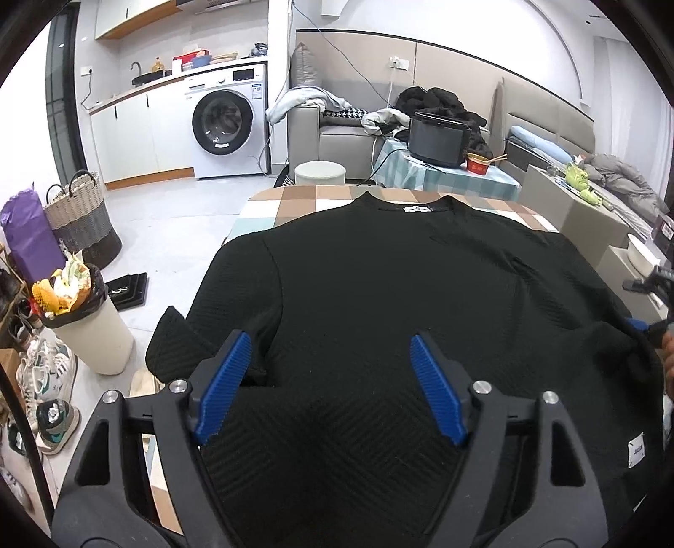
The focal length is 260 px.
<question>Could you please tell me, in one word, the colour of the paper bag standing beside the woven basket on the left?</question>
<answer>Purple</answer>
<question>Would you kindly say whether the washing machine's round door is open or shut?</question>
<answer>It is shut.</answer>
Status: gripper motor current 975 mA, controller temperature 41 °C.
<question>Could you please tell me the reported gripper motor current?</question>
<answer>975 mA</answer>
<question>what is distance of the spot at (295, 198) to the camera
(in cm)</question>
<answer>~54.6cm</answer>
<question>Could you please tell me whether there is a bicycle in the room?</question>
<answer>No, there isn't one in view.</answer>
